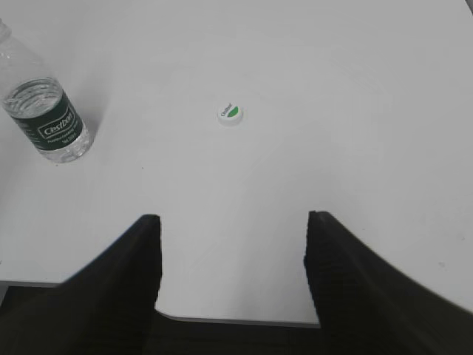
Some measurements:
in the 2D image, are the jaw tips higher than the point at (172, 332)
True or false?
true
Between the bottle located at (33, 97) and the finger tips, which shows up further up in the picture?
the bottle located at (33, 97)
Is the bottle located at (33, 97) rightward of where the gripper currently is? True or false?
false
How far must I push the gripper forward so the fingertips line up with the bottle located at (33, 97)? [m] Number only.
0.254
